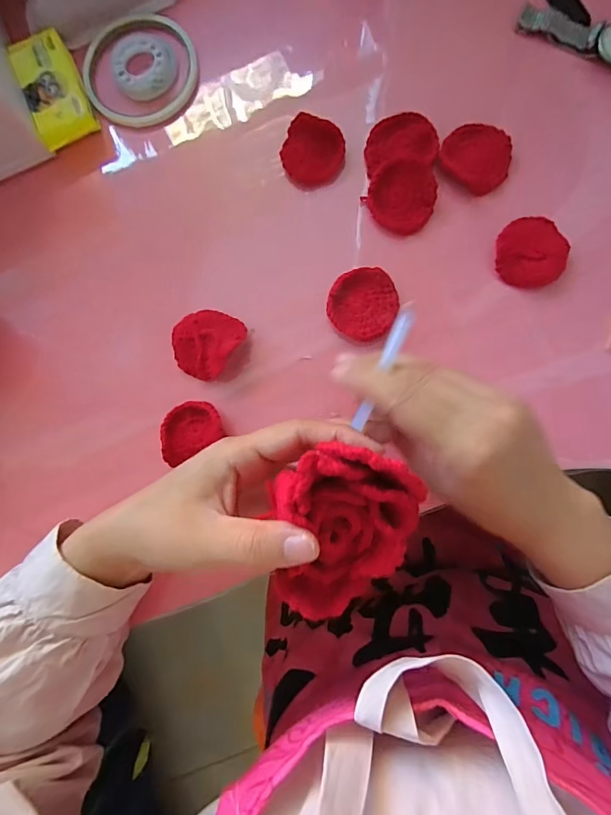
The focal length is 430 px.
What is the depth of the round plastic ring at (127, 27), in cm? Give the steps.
Opposite edges: (82, 71), (199, 71)
Real size ≈ 9.0 cm
Size in pixels = 199 − 82 = 117 px
Distance from the camera = focal length × real size ÷ size in pixels = 430 × 9.0 ÷ 117 = 33.1 cm
